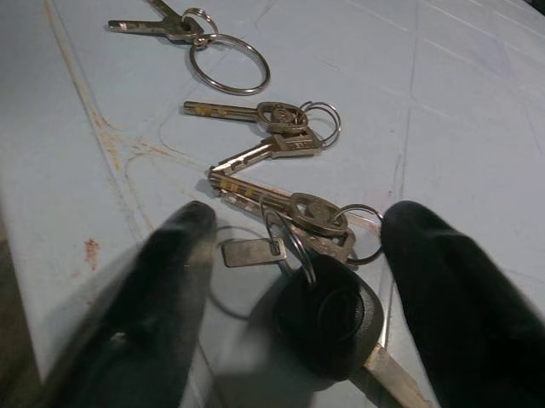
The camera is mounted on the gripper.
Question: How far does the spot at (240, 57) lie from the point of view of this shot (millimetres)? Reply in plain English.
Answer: The estimated depth of the spot at (240, 57) from the camera is 176mm.

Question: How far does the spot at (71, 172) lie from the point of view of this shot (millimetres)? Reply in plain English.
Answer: The estimated depth of the spot at (71, 172) from the camera is 110mm.

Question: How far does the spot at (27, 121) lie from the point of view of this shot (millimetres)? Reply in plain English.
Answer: The estimated depth of the spot at (27, 121) from the camera is 115mm.

